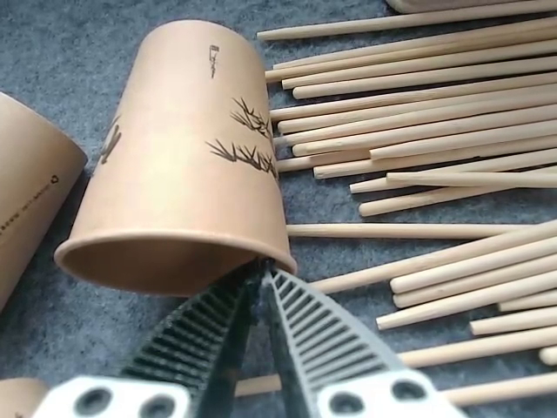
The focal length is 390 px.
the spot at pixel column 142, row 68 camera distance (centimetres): 13.6
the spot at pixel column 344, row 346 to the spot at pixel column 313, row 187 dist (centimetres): 8.8
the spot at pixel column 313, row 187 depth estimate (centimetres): 16.9
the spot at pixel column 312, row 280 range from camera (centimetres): 15.7
